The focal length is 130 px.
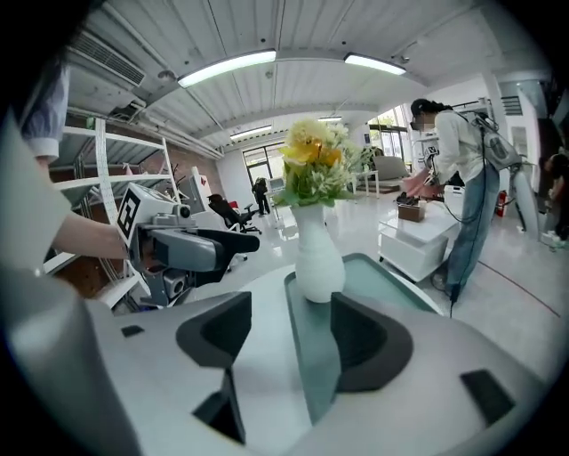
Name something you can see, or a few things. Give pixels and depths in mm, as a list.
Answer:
- tray (363, 278): 289 mm

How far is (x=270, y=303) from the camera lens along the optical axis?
288 millimetres

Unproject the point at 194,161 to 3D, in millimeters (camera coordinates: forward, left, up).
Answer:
(3060, 2630, 1788)

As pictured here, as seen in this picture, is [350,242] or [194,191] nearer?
[350,242]

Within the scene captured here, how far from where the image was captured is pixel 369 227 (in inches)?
75.26

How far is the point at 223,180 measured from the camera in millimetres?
4620

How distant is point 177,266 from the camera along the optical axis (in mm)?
96

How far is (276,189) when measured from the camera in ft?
8.587

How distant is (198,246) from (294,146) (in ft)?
0.572

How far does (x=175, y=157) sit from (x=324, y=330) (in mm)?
3761

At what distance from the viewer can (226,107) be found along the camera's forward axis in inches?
84.82

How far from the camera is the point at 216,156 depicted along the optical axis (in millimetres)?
4065

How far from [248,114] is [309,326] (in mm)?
4039

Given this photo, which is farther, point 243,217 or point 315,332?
point 243,217

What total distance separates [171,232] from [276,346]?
0.236m

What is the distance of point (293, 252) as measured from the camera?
1.824m

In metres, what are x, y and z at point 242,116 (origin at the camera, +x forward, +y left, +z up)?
(2.722, 1.181, 2.761)

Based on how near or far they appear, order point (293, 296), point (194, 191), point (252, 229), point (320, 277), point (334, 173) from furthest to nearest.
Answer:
point (252, 229)
point (194, 191)
point (293, 296)
point (320, 277)
point (334, 173)
